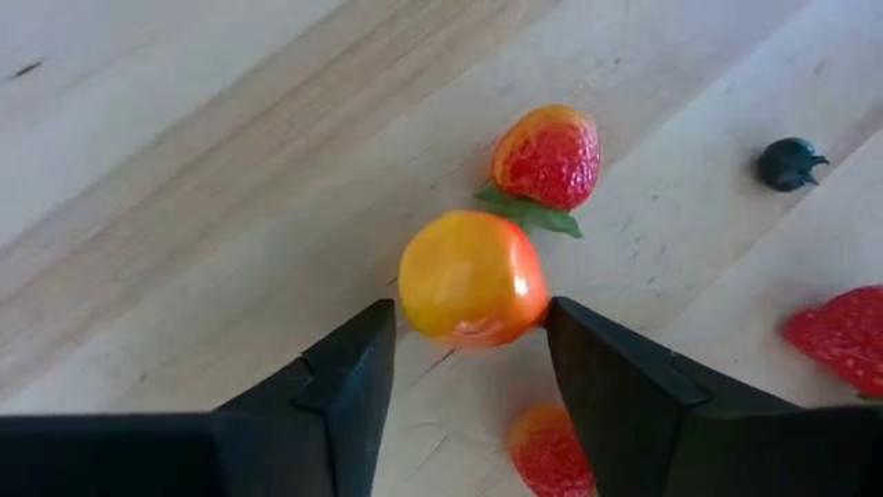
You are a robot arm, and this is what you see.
**Suppose the small strawberry seen at (548, 156) leans over sideways onto the dark berry. Which side of the small strawberry seen at (548, 156) should be propped, right or left, camera's view?**
Right.

**For a person facing the camera, which one is on their left, the small strawberry seen at (548, 156) or the dark berry?**
The dark berry.

